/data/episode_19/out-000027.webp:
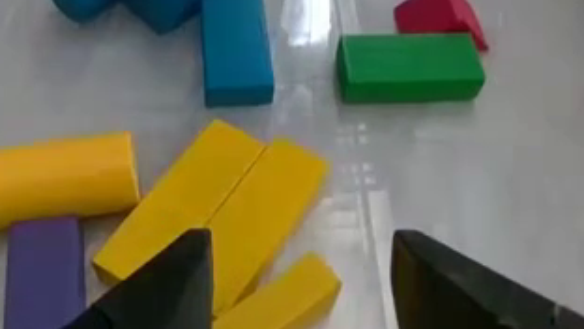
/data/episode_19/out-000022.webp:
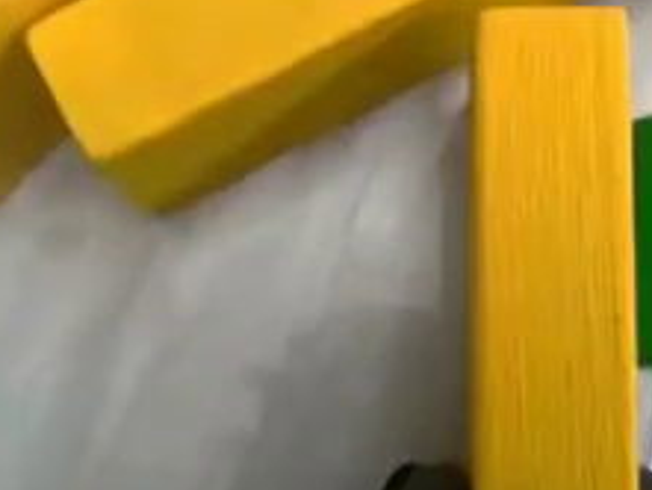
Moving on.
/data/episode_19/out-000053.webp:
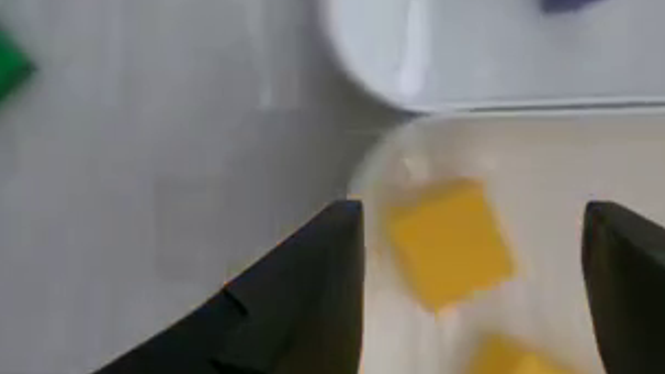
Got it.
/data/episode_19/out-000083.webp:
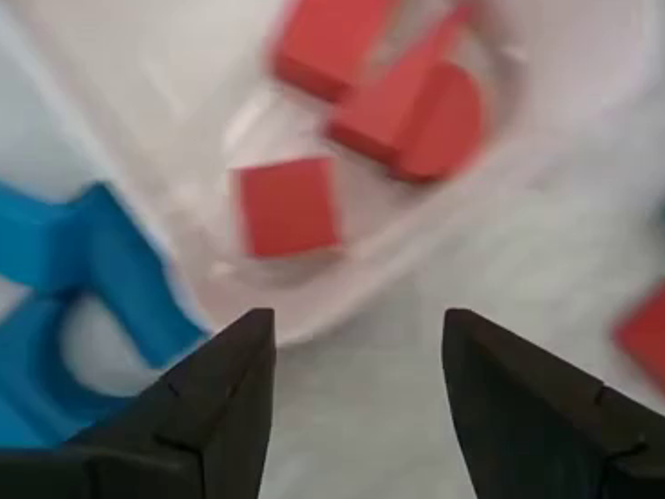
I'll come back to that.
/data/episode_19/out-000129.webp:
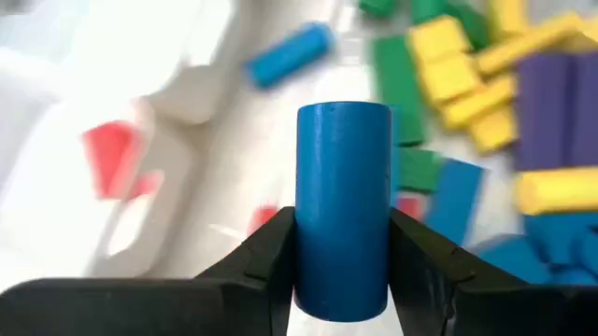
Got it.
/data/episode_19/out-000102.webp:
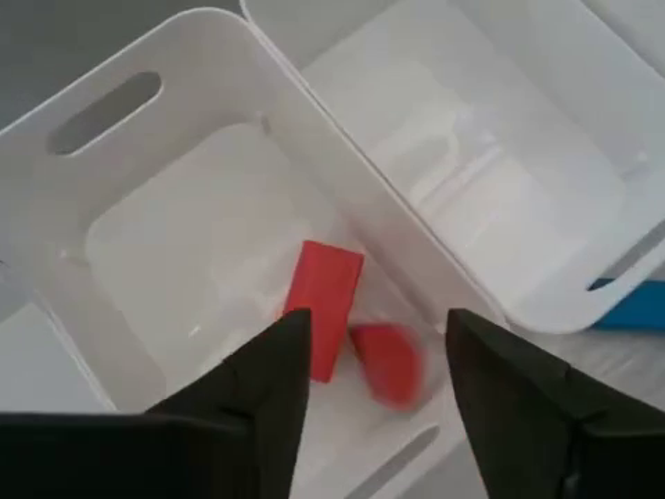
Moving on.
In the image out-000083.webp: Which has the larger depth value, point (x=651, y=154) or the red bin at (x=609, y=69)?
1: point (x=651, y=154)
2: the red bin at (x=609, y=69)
1
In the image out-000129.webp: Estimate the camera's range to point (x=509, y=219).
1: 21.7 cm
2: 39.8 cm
1
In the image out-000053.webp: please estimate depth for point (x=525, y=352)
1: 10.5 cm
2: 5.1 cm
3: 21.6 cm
3
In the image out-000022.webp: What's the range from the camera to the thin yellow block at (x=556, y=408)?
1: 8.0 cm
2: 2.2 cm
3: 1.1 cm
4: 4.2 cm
1
